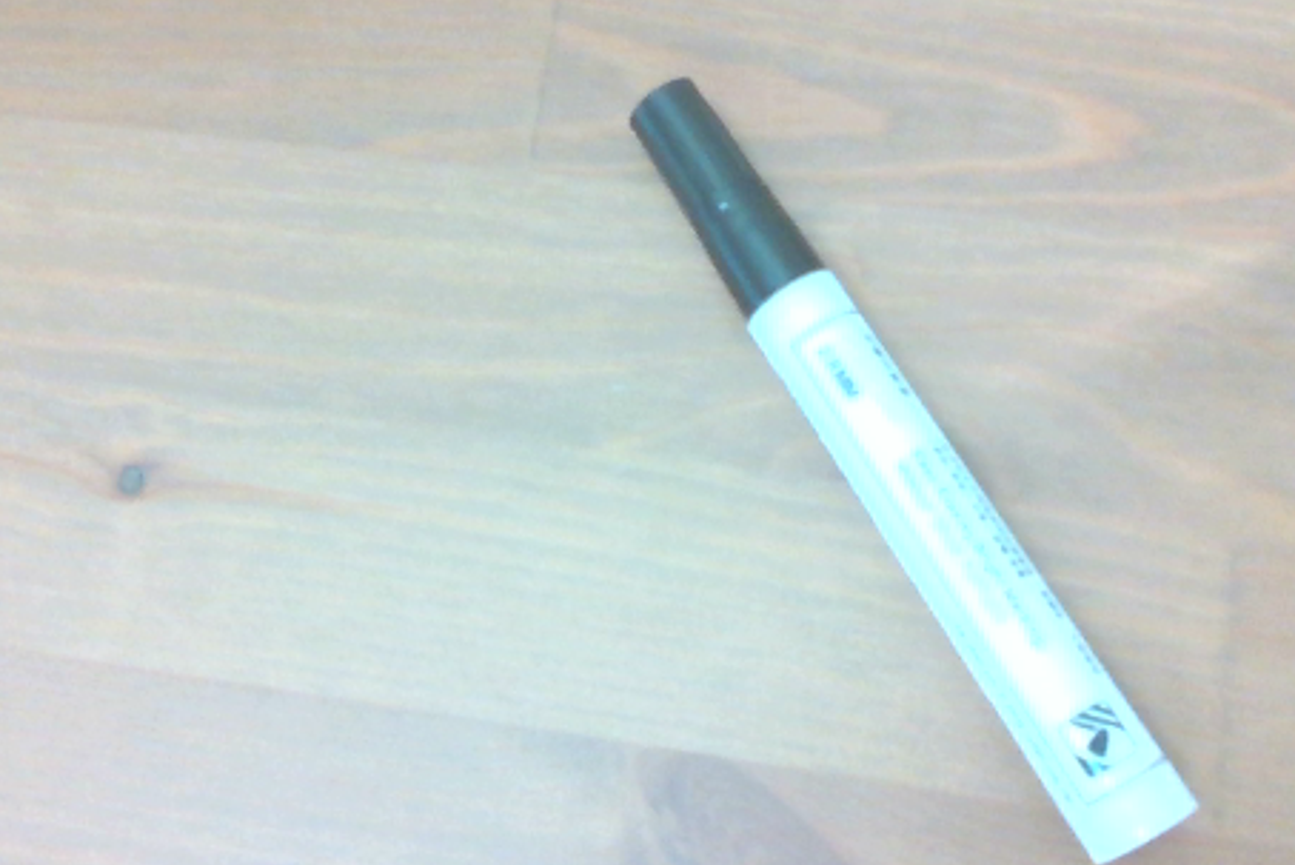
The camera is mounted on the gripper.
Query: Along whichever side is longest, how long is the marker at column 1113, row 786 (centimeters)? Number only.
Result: 14
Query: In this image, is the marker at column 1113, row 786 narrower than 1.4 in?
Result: yes
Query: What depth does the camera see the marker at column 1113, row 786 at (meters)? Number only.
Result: 0.24
